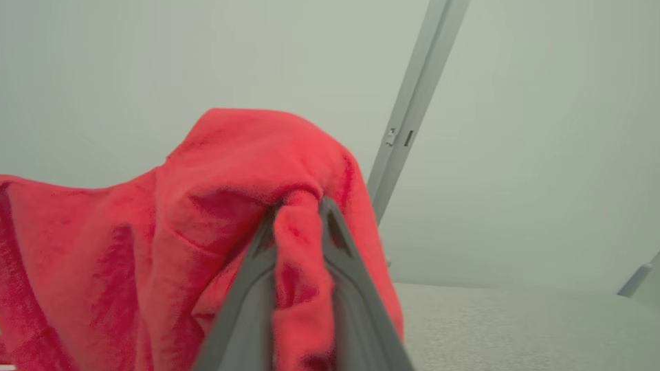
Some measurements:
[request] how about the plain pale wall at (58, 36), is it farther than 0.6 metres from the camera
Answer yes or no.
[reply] no
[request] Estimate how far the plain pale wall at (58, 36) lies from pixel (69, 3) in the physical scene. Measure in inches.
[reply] I get 1.7 inches.
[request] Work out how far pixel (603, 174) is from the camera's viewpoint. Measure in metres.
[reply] Depth: 0.760 metres.
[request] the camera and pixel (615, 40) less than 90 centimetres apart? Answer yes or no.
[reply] yes
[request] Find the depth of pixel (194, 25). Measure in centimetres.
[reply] Approximately 40.3 centimetres.
